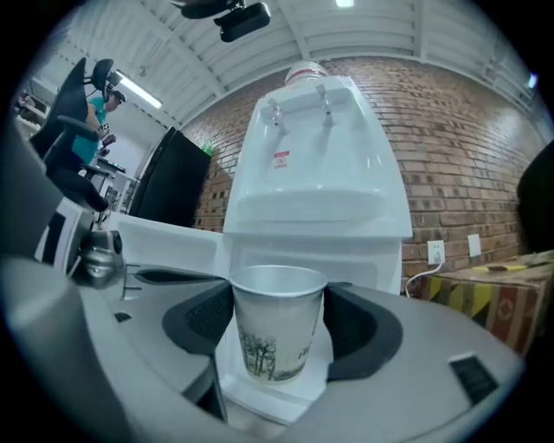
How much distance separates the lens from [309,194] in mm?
152

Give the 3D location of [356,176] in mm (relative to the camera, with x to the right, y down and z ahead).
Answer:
(129, -67, 187)

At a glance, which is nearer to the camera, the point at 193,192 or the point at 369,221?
the point at 369,221

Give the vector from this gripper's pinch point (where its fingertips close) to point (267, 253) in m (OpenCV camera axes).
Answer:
(-0.009, 0.011, 0.121)

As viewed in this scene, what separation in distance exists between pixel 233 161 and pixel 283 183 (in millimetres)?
757

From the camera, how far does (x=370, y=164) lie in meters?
0.174

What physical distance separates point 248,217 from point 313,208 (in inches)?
4.08

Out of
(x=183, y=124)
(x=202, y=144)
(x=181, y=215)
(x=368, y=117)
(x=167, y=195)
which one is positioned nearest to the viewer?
(x=368, y=117)

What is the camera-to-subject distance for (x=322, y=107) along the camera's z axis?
25.4 cm

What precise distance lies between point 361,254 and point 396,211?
0.254ft

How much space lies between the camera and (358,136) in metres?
0.194

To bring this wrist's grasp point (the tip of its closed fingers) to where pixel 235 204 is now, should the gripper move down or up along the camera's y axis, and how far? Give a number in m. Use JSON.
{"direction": "up", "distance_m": 0.078}

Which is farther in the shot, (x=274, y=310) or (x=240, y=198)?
(x=240, y=198)

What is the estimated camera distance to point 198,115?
1718 millimetres

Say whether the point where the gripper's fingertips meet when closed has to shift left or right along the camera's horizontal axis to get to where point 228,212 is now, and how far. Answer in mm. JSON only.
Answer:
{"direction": "left", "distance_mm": 82}

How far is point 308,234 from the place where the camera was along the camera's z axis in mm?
166

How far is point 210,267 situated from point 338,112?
43.8 centimetres

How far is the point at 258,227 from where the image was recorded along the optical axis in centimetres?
19.8

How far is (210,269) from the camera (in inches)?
9.57

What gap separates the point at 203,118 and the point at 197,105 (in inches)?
42.92

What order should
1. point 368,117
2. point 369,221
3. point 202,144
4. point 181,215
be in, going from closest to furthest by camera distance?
point 369,221 < point 368,117 < point 181,215 < point 202,144

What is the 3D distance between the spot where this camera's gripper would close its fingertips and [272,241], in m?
0.121

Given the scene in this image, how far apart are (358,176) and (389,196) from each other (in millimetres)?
66

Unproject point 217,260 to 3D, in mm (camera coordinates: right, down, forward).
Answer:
(-109, 79, 225)

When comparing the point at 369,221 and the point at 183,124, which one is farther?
the point at 183,124

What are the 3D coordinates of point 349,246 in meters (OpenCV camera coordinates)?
(0.108, 0.042, 0.178)

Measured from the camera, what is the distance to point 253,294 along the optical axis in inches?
2.51
